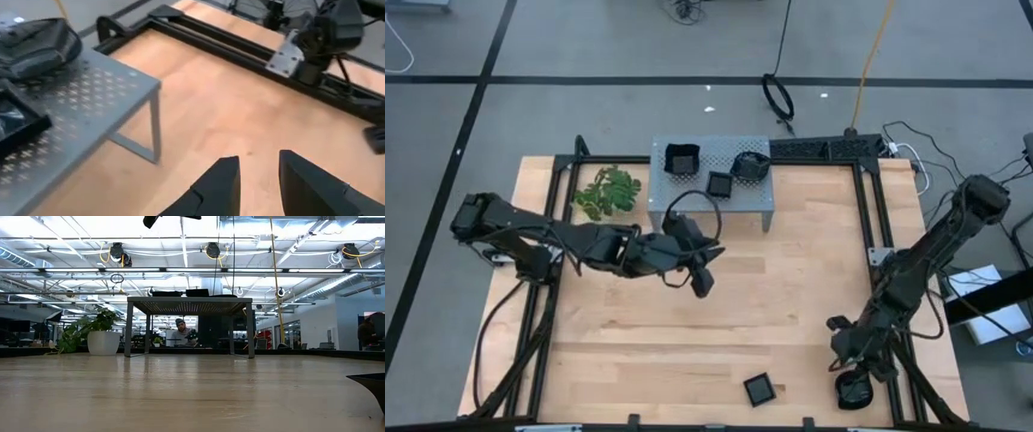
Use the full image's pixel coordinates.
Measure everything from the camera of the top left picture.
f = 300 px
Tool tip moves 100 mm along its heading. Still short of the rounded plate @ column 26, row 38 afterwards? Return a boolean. True
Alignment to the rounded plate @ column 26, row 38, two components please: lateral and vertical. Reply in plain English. Centering the claw on the rounded plate @ column 26, row 38 means moving it 214 mm to the left and 22 mm up.
